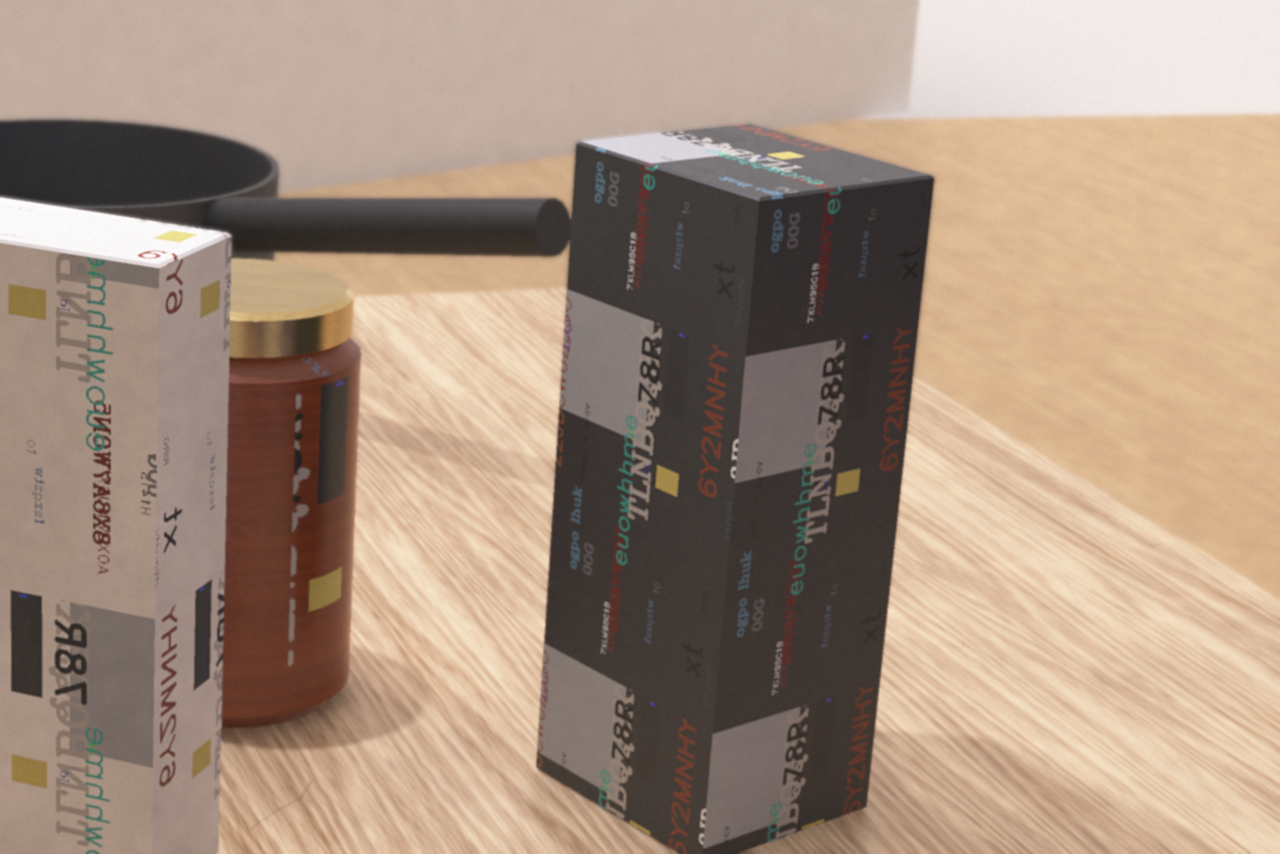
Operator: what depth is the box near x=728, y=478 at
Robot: 67.6 cm.
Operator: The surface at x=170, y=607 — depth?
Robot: 64.4 cm.
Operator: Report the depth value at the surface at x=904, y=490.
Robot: 103.0 cm.
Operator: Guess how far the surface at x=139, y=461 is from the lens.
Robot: 62.6 cm.
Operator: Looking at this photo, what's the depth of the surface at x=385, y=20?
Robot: 494.1 cm.
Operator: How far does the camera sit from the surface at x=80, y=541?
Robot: 63.8 cm.
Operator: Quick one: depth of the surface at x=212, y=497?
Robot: 65.7 cm.
